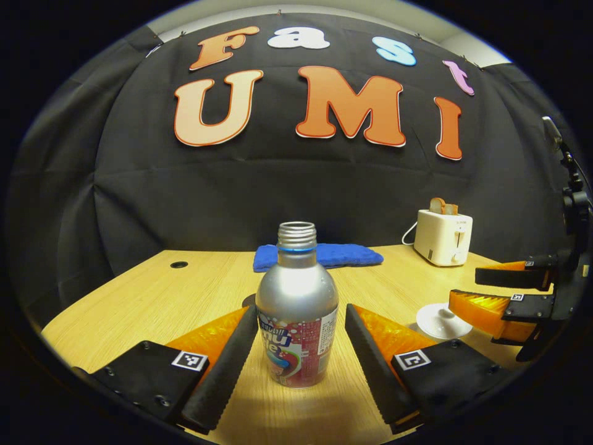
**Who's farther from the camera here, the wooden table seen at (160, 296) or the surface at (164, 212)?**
surface at (164, 212)

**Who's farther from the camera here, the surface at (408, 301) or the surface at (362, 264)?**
surface at (362, 264)

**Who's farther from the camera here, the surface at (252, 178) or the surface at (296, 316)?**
surface at (252, 178)

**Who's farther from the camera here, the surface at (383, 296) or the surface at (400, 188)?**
surface at (400, 188)

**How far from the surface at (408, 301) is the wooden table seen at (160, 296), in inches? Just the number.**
19.4

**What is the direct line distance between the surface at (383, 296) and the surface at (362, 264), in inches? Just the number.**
6.2

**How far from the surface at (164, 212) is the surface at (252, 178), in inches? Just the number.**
12.6

